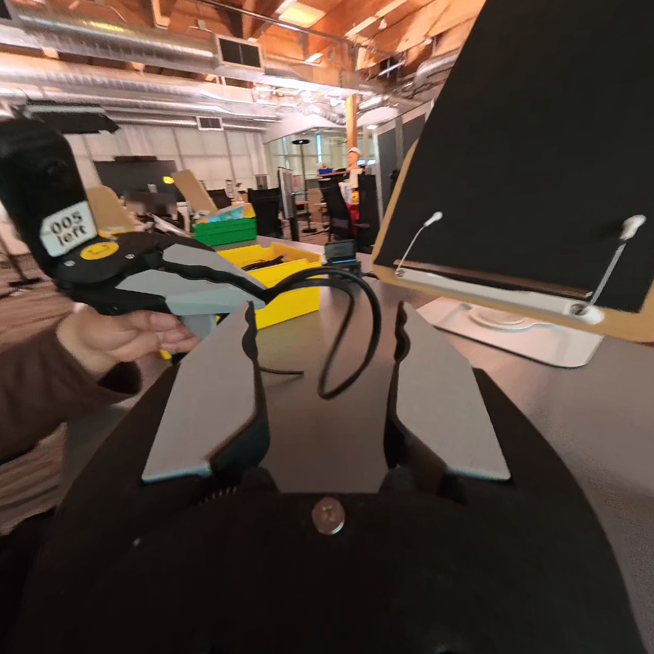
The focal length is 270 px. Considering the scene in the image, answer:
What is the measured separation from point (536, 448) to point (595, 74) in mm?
432

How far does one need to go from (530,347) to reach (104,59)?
7.513m

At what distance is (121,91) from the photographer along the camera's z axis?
4830mm

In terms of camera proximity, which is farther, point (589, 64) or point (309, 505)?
point (589, 64)

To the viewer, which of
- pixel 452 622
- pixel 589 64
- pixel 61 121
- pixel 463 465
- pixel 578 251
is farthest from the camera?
pixel 61 121

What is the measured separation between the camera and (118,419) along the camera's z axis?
0.962ft

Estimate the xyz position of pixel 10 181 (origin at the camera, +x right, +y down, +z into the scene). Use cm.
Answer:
(-18.5, -8.5, 16.1)

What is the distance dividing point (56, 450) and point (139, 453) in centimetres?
174.9

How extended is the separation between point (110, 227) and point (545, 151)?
2002 millimetres

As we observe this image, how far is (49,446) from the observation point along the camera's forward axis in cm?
126.7

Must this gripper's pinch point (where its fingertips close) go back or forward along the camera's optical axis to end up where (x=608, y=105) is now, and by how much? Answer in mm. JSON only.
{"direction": "forward", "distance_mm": 118}

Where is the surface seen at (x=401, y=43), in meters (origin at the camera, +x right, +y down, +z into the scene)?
(1.311, -4.990, 4.834)

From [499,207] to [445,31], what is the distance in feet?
22.877

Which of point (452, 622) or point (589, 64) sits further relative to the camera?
point (589, 64)

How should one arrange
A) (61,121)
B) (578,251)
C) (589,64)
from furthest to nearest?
(61,121)
(589,64)
(578,251)

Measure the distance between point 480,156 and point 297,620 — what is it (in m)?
0.446

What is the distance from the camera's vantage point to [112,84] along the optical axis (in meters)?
4.659

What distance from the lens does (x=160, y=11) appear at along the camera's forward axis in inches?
138.06

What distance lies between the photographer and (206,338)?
102 mm

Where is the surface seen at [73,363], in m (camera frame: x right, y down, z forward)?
(-0.231, 0.034, 0.250)

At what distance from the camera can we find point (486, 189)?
332mm

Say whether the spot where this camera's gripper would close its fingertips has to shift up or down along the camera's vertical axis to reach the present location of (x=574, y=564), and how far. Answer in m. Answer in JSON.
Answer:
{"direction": "down", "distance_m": 0.055}

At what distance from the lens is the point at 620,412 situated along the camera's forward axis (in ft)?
0.825

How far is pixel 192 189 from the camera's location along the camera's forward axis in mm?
1470

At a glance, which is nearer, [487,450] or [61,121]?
[487,450]

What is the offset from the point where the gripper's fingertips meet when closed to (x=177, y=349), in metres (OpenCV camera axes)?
(-0.144, 0.036, 0.113)

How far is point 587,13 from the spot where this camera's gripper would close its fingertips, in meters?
0.474
